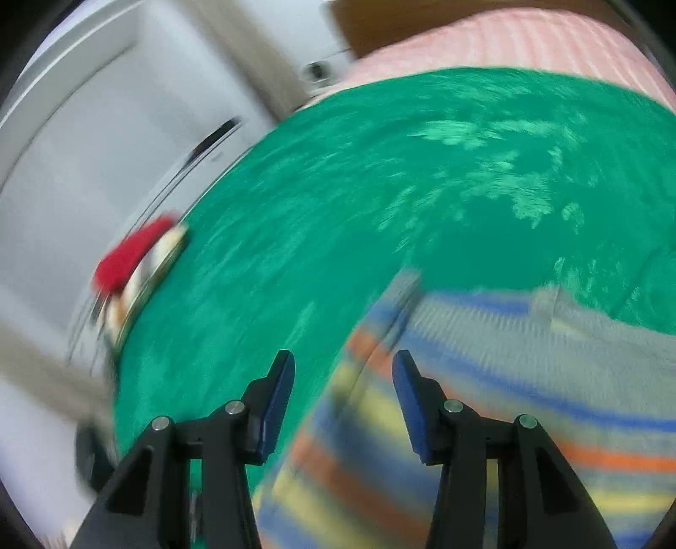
Say the depth of the spot at (511, 243).
=> 17.2 cm.
quick q: the spot at (543, 348) under 20 cm from the cam? Yes or no?
=> Yes.
closer one? the spot at (380, 275) / the spot at (357, 506)
=> The spot at (357, 506).
